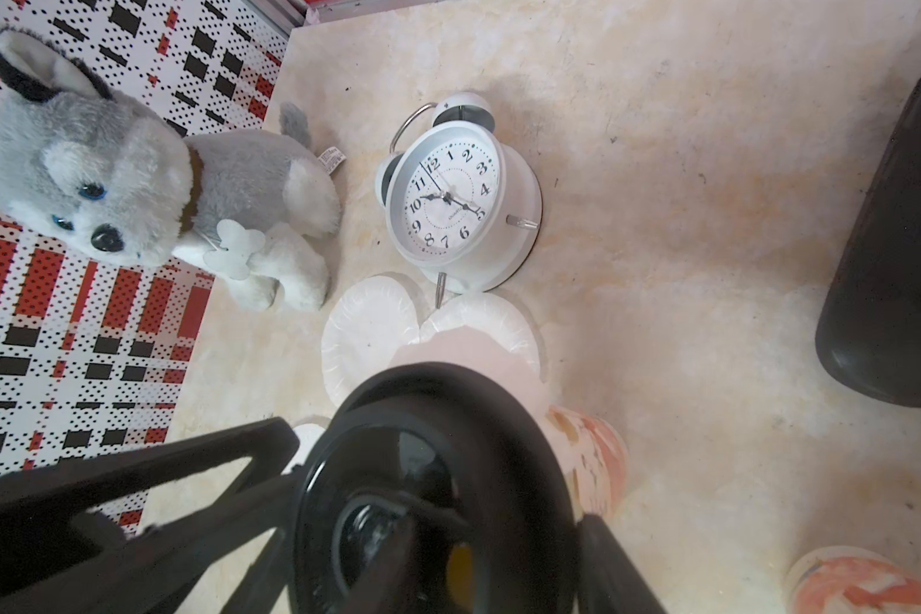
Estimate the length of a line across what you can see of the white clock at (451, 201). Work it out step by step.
Real span ~ 10.9 cm
Opposite edges: (393, 240), (520, 155)
Span in the image = sqrt((520 - 393)**2 + (240 - 155)**2) = 153 px
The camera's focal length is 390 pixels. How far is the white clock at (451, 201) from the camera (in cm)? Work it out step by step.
Distance = focal length * real span / span in the image = 390 * 10.9 / 153 = 27.8 cm
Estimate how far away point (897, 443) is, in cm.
19.2
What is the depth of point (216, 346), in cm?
47.0
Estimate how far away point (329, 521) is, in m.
0.108
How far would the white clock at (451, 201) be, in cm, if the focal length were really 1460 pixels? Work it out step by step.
Distance = focal length * real span / span in the image = 1460 * 10.9 / 153 = 104.0 cm
